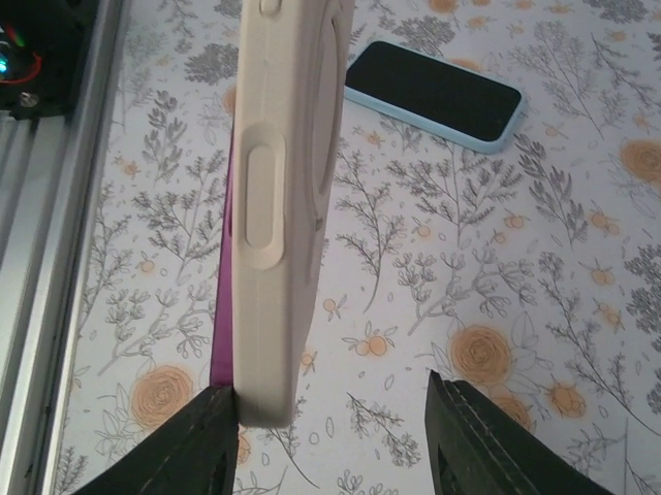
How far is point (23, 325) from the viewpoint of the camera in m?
0.303

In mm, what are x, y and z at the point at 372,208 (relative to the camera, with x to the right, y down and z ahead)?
(32, -29, 338)

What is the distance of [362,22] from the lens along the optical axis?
0.447m

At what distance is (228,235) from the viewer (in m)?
0.083

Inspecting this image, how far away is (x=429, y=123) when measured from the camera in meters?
0.364

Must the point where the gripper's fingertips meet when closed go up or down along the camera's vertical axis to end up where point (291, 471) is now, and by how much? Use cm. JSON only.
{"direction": "down", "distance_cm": 9.5}

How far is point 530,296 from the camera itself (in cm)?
29.9

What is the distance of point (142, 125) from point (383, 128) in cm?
21.2

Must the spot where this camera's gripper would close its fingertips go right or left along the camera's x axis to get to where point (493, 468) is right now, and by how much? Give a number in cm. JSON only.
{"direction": "right", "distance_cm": 2.2}

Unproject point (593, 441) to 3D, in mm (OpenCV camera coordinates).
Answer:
(153, 114, 255)

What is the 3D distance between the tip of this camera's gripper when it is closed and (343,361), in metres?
0.193

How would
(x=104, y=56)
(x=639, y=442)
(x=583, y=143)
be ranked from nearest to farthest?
(x=639, y=442) → (x=583, y=143) → (x=104, y=56)

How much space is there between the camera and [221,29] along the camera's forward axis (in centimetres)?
45.1

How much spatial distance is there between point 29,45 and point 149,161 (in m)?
0.179

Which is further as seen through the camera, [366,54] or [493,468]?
[366,54]

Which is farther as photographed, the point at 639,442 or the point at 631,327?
the point at 631,327

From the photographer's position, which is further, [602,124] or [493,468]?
[602,124]

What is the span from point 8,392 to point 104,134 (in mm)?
220

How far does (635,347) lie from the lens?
280 mm

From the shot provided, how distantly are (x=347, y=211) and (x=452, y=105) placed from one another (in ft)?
0.432

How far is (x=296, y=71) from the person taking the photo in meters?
0.079

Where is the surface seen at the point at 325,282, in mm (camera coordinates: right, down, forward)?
(-3, 24, 311)

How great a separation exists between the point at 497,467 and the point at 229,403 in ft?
0.171

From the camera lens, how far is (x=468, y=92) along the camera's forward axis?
377 mm

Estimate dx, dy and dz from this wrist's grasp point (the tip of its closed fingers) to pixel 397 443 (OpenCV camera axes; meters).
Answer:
(0.037, 0.081, 0.164)

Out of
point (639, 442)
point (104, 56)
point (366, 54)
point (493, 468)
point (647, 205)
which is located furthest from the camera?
point (104, 56)

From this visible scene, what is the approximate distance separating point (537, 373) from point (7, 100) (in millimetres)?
481
